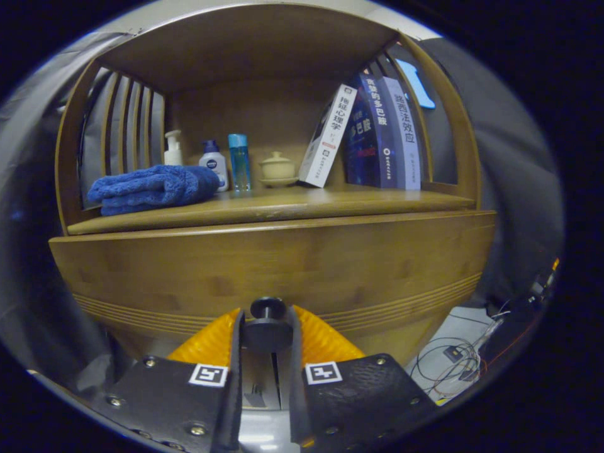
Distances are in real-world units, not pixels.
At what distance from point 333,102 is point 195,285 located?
0.409 meters

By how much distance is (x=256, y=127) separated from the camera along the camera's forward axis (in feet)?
1.515

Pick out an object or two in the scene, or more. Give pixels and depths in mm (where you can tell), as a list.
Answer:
- lidded cup (277,167): 392 mm
- desk (270,204)
- black drawer knob (267,309)
- blue towel (153,188): 197 mm

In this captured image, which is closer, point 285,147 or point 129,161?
point 129,161

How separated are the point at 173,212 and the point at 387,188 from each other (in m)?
0.314

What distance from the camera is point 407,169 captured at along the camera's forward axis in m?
0.304

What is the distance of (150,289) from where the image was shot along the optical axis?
14.5 cm

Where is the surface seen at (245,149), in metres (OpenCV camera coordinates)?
(-0.114, -0.189, 0.397)

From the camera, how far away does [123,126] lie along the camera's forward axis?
233 mm

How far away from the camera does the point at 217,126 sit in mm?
444

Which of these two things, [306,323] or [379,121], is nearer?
[306,323]

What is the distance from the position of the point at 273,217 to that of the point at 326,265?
6.2cm

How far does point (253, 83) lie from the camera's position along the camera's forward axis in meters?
0.422

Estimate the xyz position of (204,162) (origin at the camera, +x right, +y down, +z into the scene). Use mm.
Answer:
(-210, -166, 398)

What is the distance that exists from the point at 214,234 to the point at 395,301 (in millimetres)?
182

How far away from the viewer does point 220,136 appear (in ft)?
1.487

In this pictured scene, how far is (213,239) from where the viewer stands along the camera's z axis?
0.145 metres

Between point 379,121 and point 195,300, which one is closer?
point 195,300
